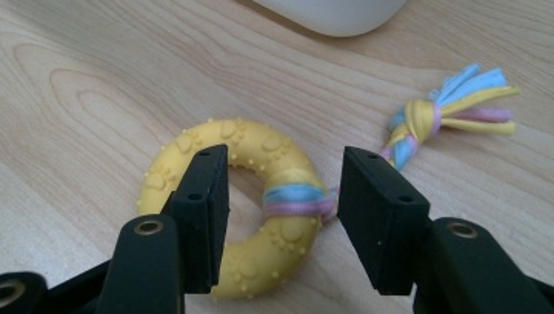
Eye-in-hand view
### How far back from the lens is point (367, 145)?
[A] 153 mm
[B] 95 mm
[A] 153 mm

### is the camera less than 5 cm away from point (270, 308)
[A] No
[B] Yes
[A] No

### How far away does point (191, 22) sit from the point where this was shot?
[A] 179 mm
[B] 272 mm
[A] 179 mm

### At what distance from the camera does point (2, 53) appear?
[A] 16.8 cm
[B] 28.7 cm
[A] 16.8 cm

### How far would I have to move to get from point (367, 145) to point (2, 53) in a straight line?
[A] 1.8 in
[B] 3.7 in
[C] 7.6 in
[C] 7.6 in

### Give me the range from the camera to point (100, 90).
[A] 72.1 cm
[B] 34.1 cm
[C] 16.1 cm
[C] 16.1 cm

